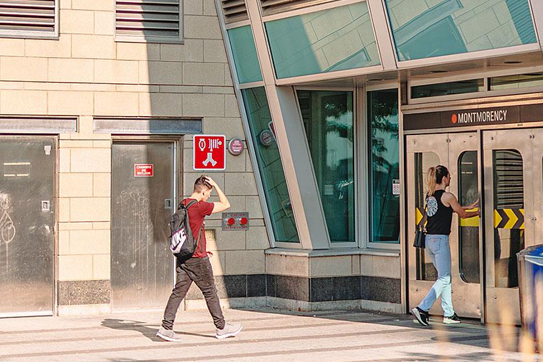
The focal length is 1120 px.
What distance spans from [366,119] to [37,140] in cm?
440

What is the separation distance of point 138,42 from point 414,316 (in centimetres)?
516

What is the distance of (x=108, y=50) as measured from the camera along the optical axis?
14.9 metres

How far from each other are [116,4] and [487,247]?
5.86m

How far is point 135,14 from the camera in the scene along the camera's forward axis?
15097mm

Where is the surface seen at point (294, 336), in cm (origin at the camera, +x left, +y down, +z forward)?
(-26, 174, 1258)

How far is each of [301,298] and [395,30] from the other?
13.4 ft

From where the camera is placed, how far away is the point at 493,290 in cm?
1318

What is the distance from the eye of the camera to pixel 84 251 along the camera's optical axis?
14.7 metres

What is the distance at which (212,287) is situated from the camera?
1217cm

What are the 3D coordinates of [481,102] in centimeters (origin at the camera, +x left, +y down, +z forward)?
(-249, -93, 1326)

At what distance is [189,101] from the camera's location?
15.3 m

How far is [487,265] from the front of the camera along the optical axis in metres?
13.2

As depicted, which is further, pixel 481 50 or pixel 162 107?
pixel 162 107

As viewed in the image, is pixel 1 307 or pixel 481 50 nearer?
pixel 481 50

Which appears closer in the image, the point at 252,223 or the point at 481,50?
the point at 481,50

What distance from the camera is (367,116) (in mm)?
15413

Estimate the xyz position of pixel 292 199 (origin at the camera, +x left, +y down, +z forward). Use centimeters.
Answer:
(-28, 25, 1534)

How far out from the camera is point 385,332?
12803 mm

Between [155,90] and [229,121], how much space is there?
1.12 m

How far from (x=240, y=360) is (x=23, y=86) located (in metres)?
5.45
